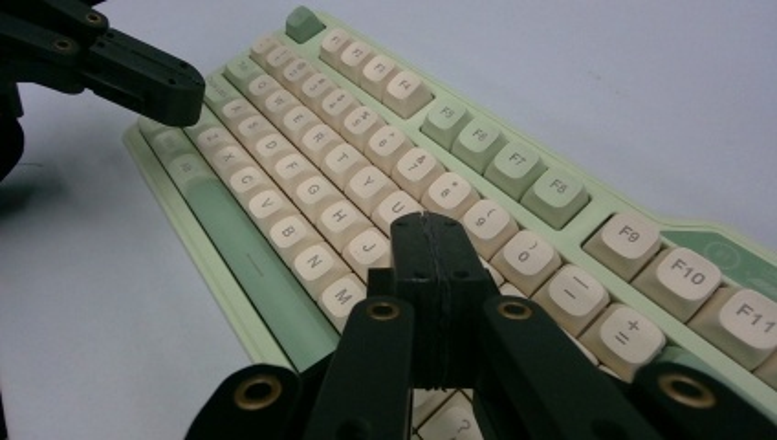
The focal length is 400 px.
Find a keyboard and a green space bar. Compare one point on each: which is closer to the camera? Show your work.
Keyboard: pixel (336, 143), depth ≈ 18.3 cm
Green space bar: pixel (292, 316), depth ≈ 14.3 cm
Comparison: 14.3 < 18.3
Closer to the camera: green space bar
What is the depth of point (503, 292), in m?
0.134
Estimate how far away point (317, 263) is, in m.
0.152
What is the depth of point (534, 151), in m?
0.153
